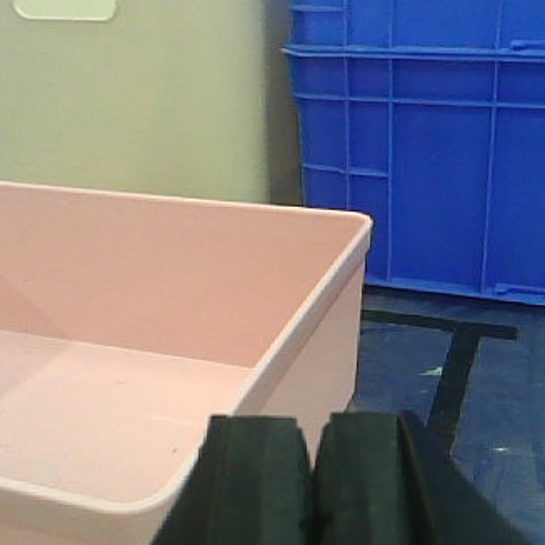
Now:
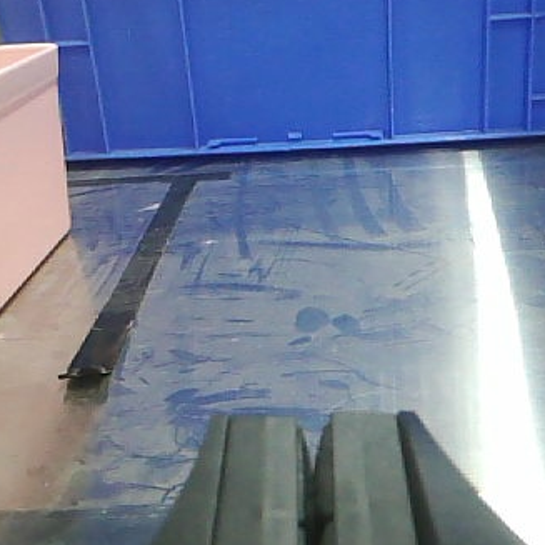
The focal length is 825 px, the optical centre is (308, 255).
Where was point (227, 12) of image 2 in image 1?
[541, 161]
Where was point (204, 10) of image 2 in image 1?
[515, 157]
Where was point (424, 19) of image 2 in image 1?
out of view
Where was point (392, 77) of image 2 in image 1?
out of view
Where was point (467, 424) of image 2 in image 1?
out of view
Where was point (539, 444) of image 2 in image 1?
out of view
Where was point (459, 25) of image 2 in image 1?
out of view
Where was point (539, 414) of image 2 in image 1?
out of view
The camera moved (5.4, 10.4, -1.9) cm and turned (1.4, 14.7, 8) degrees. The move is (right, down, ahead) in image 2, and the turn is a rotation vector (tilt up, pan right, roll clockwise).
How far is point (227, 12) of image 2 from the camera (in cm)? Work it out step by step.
Match in image 1: (541, 161)
Lens distortion: small
Corrected for the turn = (541, 161) rotated by (-1.4, -14.7, -8) degrees = (311, 169)
Shift in y = 169 - 12 = 157 px
Pixels from centre = 169 - 255 = -86 px
Depth = (focal length × move down - pixels from centre × move ahead) / shift = (825 × 10.4 - (-86) × (-1.9)) / 157 = (8580 - 163.4) / 157 = 8416.6 / 157 = 53.6 cm
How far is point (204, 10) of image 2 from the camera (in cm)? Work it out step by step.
Match in image 1: (515, 157)
Lens distortion: small
Corrected for the turn = (515, 157) rotated by (-1.4, -14.7, -8) degrees = (286, 167)
Shift in y = 167 - 10 = 157 px
Pixels from centre = 167 - 255 = -88 px
Depth = (focal length × move down - pixels from centre × move ahead) / shift = (825 × 10.4 - (-88) × (-1.9)) / 157 = (8580 - 167.2) / 157 = 8412.8 / 157 = 53.6 cm
